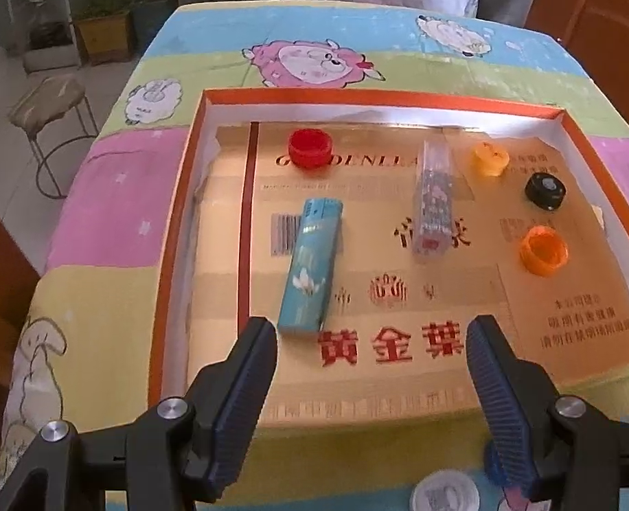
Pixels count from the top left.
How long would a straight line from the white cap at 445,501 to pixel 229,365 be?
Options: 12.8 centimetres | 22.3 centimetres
12.8 centimetres

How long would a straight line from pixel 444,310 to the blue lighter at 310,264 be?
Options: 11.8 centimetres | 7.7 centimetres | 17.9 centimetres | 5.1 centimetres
7.7 centimetres

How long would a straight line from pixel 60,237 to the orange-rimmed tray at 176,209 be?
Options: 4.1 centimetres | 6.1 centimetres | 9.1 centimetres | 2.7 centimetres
9.1 centimetres

